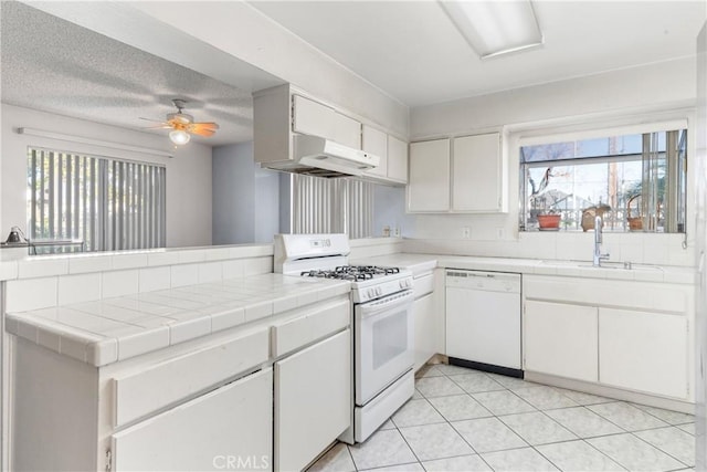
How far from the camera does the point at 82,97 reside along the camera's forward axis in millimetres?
3887

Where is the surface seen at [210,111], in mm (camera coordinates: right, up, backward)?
(-1682, 1468, -4379)

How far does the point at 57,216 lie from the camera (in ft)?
14.8

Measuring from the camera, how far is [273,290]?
5.68ft

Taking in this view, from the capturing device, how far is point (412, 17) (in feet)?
7.00

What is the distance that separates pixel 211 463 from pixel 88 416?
1.45ft

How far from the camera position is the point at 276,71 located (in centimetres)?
219

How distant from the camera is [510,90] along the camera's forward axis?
3229 mm

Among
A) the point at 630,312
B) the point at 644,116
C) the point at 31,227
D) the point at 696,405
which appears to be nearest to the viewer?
the point at 696,405

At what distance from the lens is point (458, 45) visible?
8.09 feet

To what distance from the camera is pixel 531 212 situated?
3432 millimetres

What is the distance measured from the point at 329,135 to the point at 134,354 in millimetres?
1942

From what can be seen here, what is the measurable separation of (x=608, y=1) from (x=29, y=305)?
118 inches

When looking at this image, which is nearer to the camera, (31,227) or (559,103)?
(559,103)

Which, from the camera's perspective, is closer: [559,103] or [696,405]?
[696,405]

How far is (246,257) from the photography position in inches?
86.0

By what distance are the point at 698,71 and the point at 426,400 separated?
7.23ft

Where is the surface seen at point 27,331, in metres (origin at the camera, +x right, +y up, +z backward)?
(-1.02, -0.30, -1.16)

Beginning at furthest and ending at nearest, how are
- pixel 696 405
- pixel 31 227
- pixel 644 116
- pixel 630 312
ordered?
pixel 31 227 > pixel 644 116 > pixel 630 312 > pixel 696 405

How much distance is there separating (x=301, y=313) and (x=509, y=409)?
5.29ft

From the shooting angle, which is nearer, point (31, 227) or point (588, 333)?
point (588, 333)

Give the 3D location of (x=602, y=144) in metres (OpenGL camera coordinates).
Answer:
(2.09, 0.77, -3.12)

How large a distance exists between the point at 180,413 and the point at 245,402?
0.88ft
